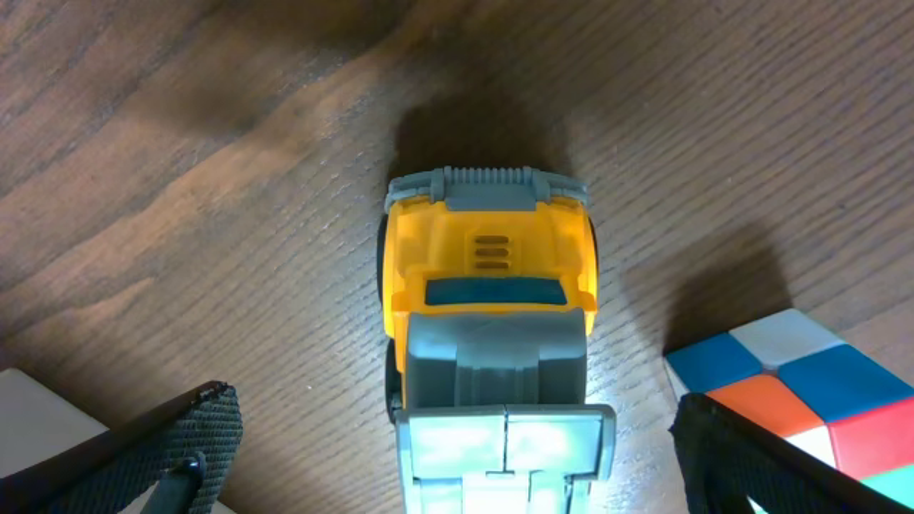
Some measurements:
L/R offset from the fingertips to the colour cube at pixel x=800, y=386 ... right 10 cm
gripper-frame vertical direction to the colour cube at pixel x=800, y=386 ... down
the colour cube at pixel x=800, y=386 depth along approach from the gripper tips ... 4 cm
